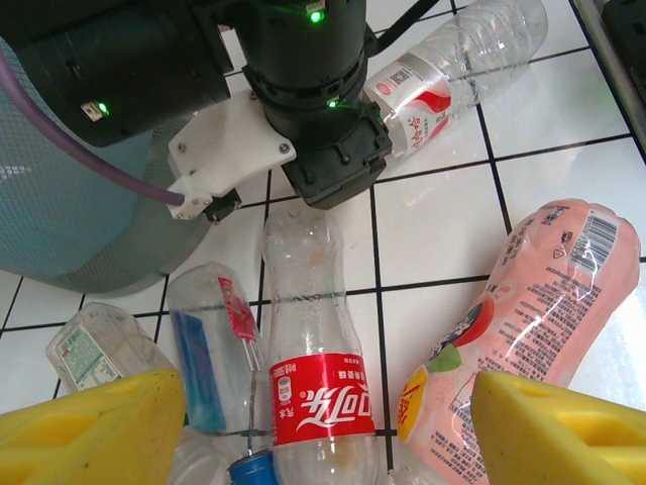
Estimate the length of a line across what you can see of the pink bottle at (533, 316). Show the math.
Real span ≈ 16.7 cm
Opposite edges: (430, 466), (609, 209)
Apparent span = √((609 - 430)² + (466 - 209)²) = 313 px
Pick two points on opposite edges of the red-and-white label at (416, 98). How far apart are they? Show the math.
Real span ≈ 6.6 cm
Opposite edges: (395, 63), (437, 134)
Apparent span = √((437 - 395)² + (134 - 63)²) = 82 px
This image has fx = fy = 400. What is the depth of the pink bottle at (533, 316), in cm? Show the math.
Depth = focal length · real span / apparent span = 400 · 16.7 / 313 = 21.3 cm
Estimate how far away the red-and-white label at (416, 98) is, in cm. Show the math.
Depth = focal length · real span / apparent span = 400 · 6.6 / 82 = 32.2 cm
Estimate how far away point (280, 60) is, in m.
0.16
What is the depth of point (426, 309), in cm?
28.8
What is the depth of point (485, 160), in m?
0.33
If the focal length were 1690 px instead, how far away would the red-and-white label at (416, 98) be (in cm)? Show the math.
Depth = focal length · real span / apparent span = 1690 · 6.6 / 82 = 136.0 cm
